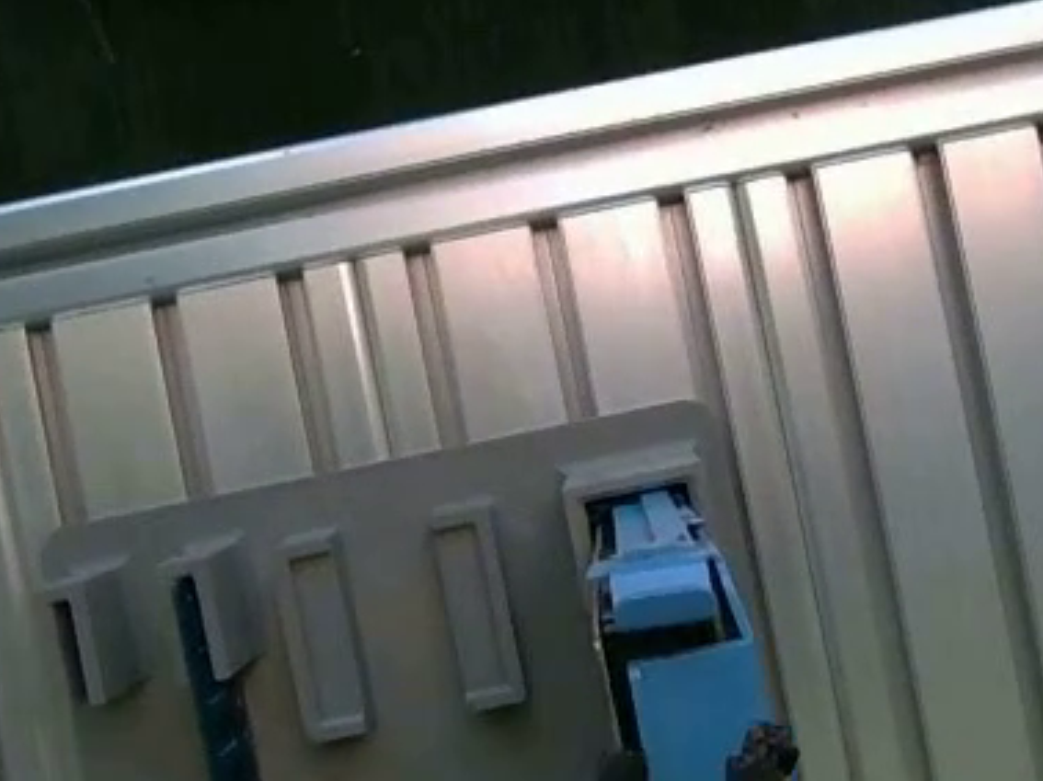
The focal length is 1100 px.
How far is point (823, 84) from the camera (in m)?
0.336
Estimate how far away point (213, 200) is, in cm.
33.1
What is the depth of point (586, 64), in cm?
115.7
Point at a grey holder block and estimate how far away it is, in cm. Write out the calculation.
Location: (464, 528)
Edge pixels: (458, 505), (494, 706)
Size in the image = √((494 - 458)² + (706 - 505)²) = 204 px
Actual size ≈ 5.8 cm
Depth = focal length × actual size / size in the image = 1100 × 5.8 / 204 = 31.3 cm
